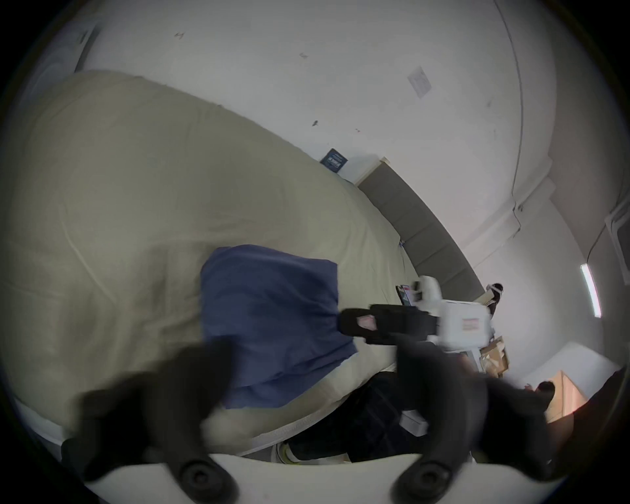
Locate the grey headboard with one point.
419,234
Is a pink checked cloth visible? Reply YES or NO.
NO.
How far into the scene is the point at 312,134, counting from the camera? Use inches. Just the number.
40.7
